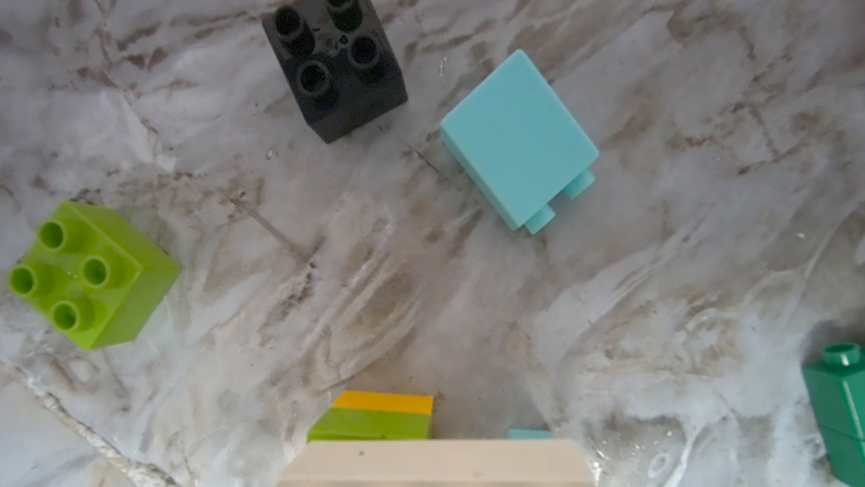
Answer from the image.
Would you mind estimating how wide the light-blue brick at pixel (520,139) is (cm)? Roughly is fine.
around 3 cm
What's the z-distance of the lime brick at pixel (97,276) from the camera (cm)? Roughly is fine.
around 13 cm
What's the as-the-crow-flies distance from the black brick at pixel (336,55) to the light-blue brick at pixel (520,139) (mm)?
around 58 mm
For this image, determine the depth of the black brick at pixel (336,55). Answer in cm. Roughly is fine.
around 12 cm
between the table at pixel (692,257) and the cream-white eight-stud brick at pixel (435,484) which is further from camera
the table
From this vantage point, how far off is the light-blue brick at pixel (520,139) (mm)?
around 126 mm
